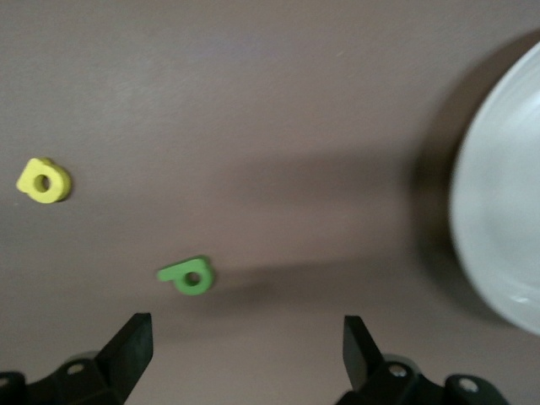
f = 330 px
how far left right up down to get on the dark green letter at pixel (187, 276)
Correction is 4.5 centimeters to the left and 0.5 centimeters up.
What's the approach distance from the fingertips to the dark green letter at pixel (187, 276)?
5.6 centimeters along the approach axis.
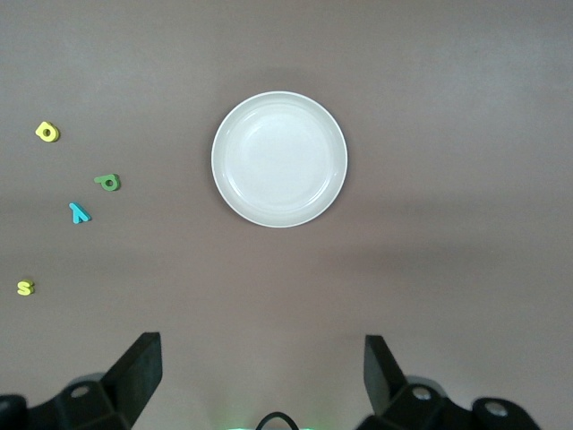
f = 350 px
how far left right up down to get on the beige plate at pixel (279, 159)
Correction is 0.1 centimeters to the right and 10.4 centimeters up.
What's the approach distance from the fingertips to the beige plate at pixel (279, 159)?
37.5 centimeters along the approach axis.
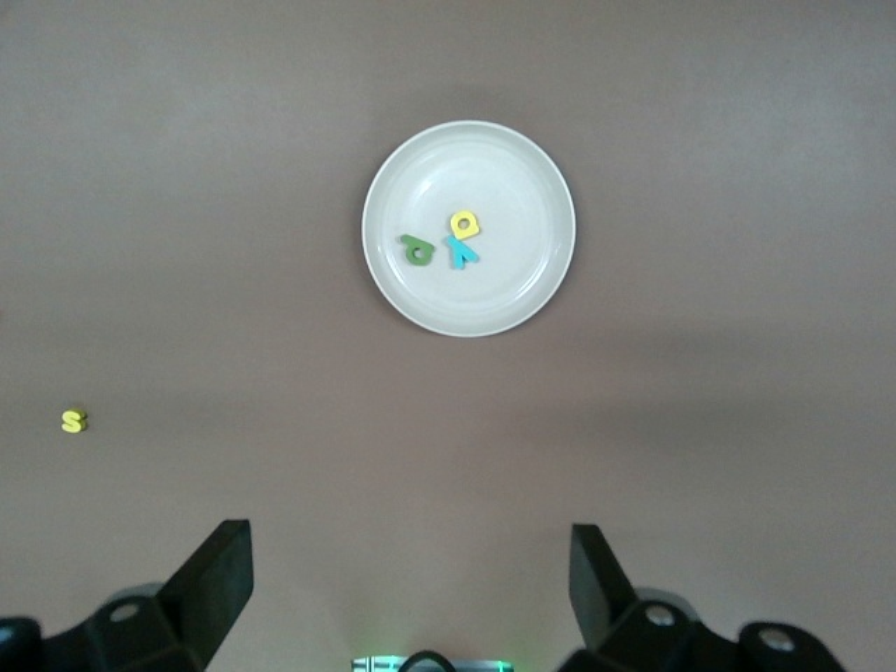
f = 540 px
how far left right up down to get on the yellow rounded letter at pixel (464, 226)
Correction is 2.6 centimeters to the right and 12.5 centimeters up.
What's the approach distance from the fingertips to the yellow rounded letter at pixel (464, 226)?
37.6 centimeters along the approach axis.
